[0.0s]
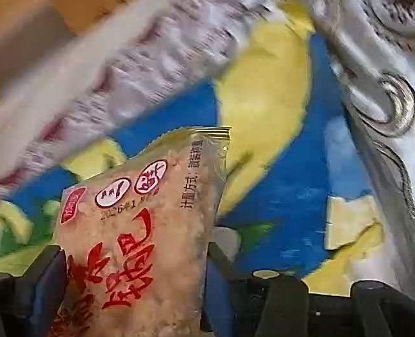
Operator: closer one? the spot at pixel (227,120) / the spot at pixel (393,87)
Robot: The spot at pixel (393,87)
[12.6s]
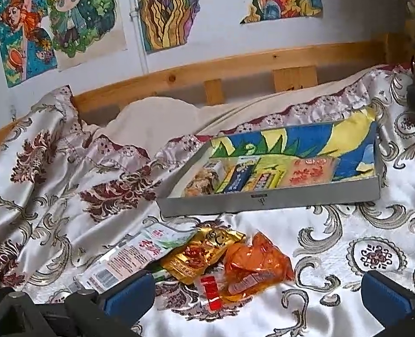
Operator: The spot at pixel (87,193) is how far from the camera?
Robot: Roughly 575 millimetres
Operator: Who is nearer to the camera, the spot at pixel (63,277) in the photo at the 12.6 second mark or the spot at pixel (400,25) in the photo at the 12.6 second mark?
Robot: The spot at pixel (63,277) in the photo at the 12.6 second mark
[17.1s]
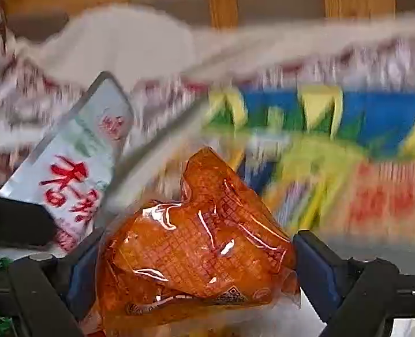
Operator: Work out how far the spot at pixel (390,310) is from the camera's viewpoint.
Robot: Roughly 74 millimetres
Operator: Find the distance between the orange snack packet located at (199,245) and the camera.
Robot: Roughly 136 millimetres
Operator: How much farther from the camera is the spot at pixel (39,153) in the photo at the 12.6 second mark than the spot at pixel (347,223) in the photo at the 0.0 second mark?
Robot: 434 millimetres
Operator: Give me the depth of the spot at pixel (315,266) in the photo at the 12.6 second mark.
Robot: Roughly 334 millimetres
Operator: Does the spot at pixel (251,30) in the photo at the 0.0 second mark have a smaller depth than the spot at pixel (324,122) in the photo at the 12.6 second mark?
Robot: Yes
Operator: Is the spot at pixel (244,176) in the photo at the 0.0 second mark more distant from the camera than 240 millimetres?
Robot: Yes
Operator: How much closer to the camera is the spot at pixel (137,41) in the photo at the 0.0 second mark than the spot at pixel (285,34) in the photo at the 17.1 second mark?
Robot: 140 millimetres
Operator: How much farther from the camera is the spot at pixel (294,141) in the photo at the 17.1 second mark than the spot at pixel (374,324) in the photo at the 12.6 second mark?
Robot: 232 millimetres
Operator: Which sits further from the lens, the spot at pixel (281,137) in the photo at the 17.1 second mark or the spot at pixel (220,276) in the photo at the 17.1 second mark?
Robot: The spot at pixel (281,137) in the photo at the 17.1 second mark
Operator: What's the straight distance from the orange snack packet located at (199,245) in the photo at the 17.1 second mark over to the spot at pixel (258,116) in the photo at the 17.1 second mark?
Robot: Roughly 386 millimetres
